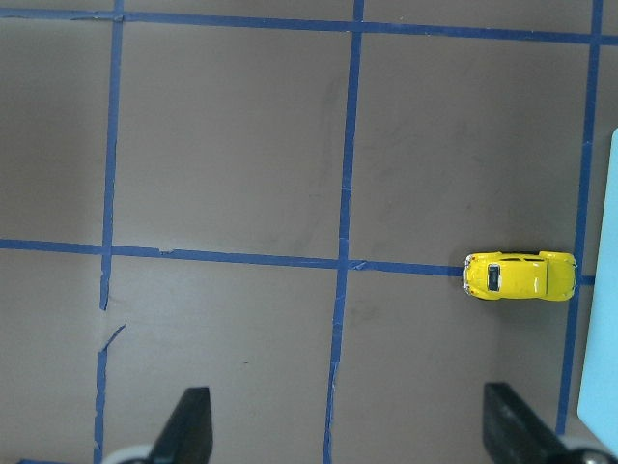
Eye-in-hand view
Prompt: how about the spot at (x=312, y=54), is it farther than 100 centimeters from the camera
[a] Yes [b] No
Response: b

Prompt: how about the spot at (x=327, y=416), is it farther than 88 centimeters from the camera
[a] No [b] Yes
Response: a

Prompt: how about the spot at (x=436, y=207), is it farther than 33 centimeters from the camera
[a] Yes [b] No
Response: a

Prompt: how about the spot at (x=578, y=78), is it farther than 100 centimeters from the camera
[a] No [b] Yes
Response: a

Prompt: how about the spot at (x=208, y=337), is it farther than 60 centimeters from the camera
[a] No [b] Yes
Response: a

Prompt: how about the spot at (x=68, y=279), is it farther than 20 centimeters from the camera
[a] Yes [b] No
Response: a

